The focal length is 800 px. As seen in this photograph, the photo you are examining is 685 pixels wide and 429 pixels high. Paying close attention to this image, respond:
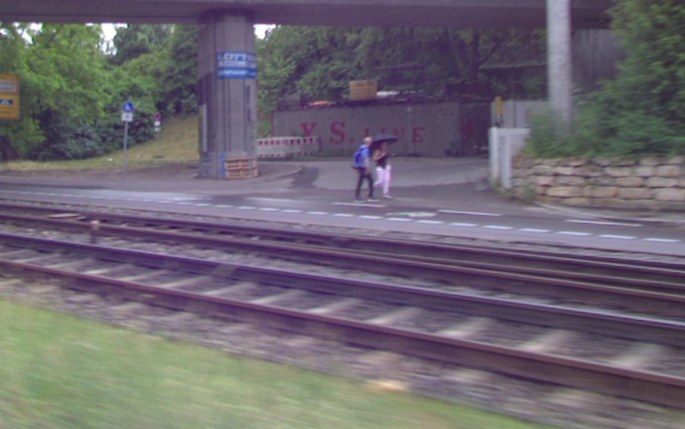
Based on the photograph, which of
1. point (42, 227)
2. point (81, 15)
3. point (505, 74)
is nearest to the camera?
point (42, 227)

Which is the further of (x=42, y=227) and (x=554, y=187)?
(x=554, y=187)

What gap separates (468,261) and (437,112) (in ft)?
97.2

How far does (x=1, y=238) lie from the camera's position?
41.5 ft

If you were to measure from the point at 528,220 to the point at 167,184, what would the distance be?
709 inches

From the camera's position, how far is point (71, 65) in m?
47.9

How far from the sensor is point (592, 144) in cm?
2101

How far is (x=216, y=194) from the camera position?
27.4 metres

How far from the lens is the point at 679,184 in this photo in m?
19.0

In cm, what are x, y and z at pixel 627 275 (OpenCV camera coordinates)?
(294, 59, 900)

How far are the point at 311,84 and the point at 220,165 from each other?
23176mm

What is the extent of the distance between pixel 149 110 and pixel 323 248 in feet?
166

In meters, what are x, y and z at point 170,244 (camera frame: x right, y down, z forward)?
(-2.46, 0.42, 11.29)

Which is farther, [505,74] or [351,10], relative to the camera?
[505,74]

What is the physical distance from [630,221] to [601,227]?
109cm

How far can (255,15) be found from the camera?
3033cm

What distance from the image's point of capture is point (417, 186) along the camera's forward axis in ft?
93.3

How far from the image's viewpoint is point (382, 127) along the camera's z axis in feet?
135

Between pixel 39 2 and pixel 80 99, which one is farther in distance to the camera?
pixel 80 99

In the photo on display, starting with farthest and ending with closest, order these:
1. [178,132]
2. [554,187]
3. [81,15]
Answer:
[178,132], [81,15], [554,187]

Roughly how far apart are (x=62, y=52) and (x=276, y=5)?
24948mm

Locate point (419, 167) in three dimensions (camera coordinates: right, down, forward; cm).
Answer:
(338, -208, 3700)

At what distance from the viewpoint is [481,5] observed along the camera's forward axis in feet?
104
